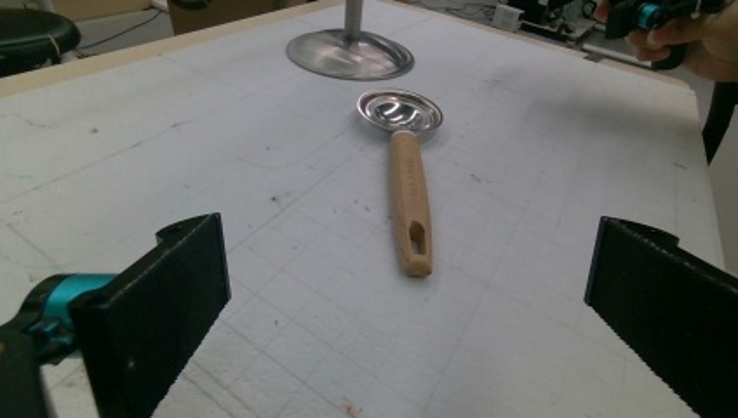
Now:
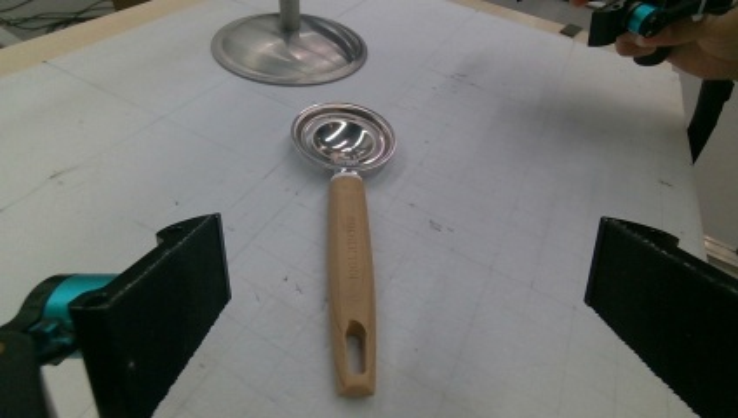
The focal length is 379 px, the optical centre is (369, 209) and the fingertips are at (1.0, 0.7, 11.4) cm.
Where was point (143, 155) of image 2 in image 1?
[239, 117]
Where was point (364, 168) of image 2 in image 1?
[417, 133]
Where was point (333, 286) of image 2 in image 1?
[397, 203]
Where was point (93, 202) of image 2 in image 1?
[204, 143]
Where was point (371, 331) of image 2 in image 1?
[428, 232]
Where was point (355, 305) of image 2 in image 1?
[416, 212]
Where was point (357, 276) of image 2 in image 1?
[416, 194]
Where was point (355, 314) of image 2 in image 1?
[416, 218]
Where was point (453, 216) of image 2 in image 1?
[491, 173]
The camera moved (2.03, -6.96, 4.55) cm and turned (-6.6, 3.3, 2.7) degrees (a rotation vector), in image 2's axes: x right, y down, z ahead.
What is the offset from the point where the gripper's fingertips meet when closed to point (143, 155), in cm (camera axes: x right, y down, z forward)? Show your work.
In image 1: (239, 117)
Lens distortion: small
Without the rotation = (239, 117) rotated by (6.6, -3.3, -2.7) degrees = (203, 74)
Parallax in y = 74 − 155 = -81 px
Pixels from centre = 74 − 209 = -135 px
Depth = (focal length × move down − pixels from centre × move ahead) / parallax = (379 × (-6.96) − (-135) × 4.55) / (-81) = (-2637.84 − (-614.25)) / (-81) = -2023.59 / (-81) = 25.0 cm
Right of the camera = (x − centre x) × depth / focal length = (143 − 369) × 25.0 / 379 = -14.9 cm
Down from the camera = (y − centre y) × depth / focal length = (155 − 209) × 25.0 / 379 = -3.6 cm
Offset = (right, down, depth) − fingertips = (-14.9, -3.6, 25.0) − (1.0, 0.7, 11.4) = (-15.9, -4.3, 13.6) cm
Between the fingers? no
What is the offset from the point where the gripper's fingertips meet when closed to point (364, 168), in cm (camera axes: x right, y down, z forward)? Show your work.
In image 1: (417, 133)
Lens distortion: small
Without the rotation = (417, 133) rotated by (6.6, -3.3, -2.7) degrees = (391, 85)
Parallax in y = 85 − 168 = -83 px
Pixels from centre = 85 − 209 = -124 px
Depth = (focal length × move down − pixels from centre × move ahead) / parallax = (379 × (-6.96) − (-124) × 4.55) / (-83) = (-2637.84 − (-564.2)) / (-83) = -2073.64 / (-83) = 25.0 cm
Right of the camera = (x − centre x) × depth / focal length = (364 − 369) × 25.0 / 379 = -0.3 cm
Down from the camera = (y − centre y) × depth / focal length = (168 − 209) × 25.0 / 379 = -2.7 cm
Offset = (right, down, depth) − fingertips = (-0.3, -2.7, 25.0) − (1.0, 0.7, 11.4) = (-1.3, -3.4, 13.6) cm
Between the fingers? no
